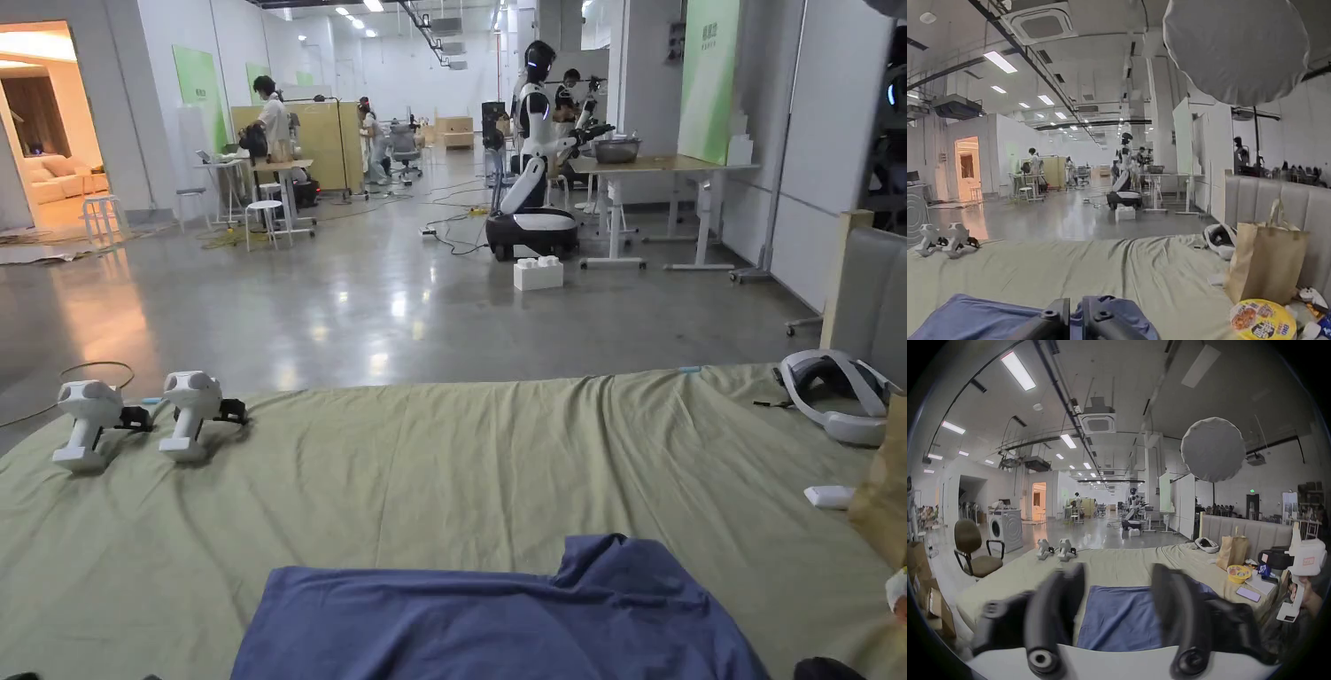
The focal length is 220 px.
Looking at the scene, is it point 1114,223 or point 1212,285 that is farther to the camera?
point 1114,223

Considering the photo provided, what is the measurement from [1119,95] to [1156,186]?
14.766 ft

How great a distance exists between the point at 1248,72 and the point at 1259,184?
25.44 inches

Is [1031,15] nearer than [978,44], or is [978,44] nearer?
[1031,15]

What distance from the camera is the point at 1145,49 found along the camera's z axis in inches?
188.77

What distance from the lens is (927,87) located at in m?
5.32

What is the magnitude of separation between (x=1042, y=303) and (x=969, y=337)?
0.26 m

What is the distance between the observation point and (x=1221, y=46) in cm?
107.3

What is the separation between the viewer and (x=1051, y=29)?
321.4cm

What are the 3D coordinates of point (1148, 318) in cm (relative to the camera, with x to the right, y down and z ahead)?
(9.8, 39.9, 52.2)

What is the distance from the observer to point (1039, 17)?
2.83 meters

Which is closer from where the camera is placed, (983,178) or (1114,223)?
(1114,223)

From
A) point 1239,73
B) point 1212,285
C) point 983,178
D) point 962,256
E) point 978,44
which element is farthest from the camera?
point 983,178

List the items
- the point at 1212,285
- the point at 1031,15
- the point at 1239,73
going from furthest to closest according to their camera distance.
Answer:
the point at 1031,15 > the point at 1239,73 > the point at 1212,285

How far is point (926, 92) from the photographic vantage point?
5347 millimetres

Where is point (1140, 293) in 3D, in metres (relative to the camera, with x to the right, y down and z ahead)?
(0.086, 0.396, 0.658)

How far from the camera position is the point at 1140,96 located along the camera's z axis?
7552 millimetres

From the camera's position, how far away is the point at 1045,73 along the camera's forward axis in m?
6.51

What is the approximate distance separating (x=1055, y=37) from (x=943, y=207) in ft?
18.98

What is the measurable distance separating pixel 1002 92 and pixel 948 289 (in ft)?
27.15

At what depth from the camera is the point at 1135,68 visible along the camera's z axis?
737.4cm

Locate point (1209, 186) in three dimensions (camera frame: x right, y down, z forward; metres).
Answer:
(1.563, 0.228, 3.669)

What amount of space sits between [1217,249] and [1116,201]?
352.6 centimetres
